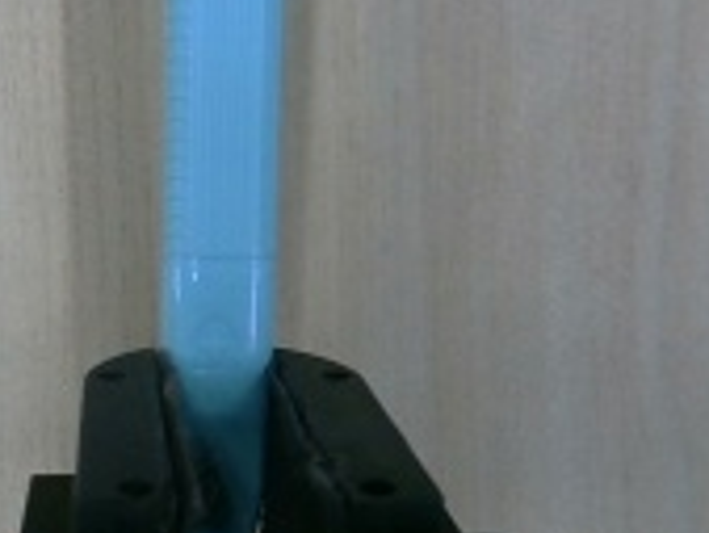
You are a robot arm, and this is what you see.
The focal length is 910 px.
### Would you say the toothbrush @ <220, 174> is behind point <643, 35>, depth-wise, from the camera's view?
No.

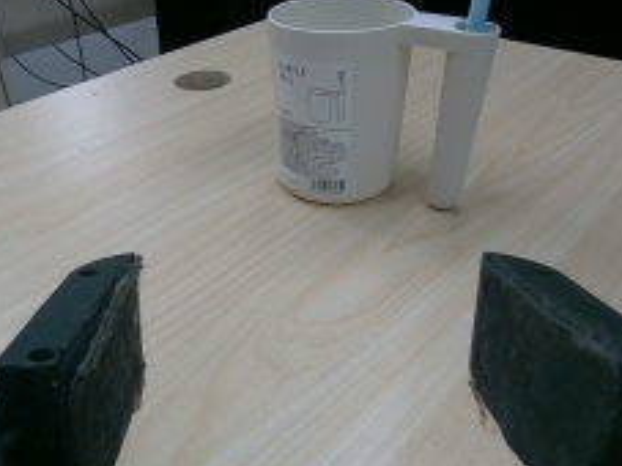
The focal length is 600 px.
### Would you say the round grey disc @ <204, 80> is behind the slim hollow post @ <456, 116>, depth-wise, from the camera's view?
Yes.

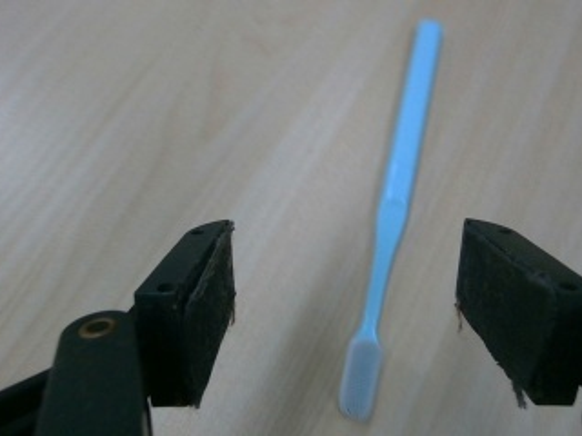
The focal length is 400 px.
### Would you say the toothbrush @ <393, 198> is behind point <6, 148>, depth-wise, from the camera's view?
No.

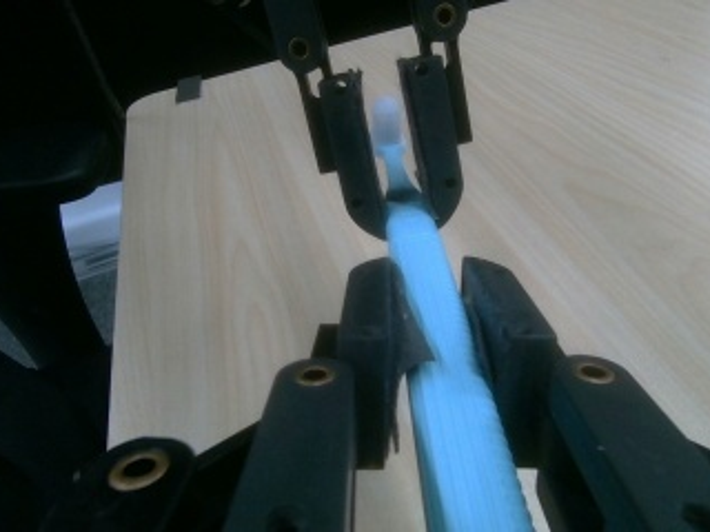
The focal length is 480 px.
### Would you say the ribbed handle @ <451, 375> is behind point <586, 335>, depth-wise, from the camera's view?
No.

